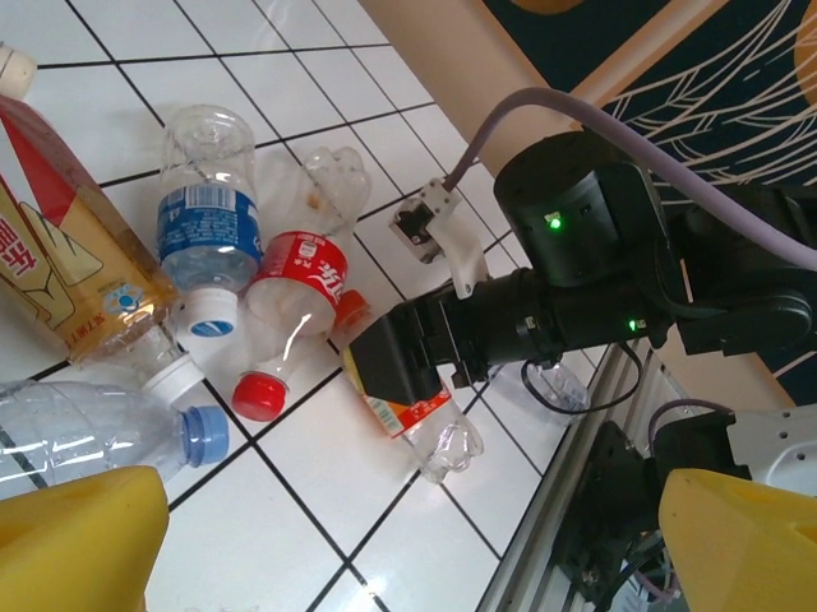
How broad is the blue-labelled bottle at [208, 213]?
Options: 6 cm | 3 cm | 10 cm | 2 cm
6 cm
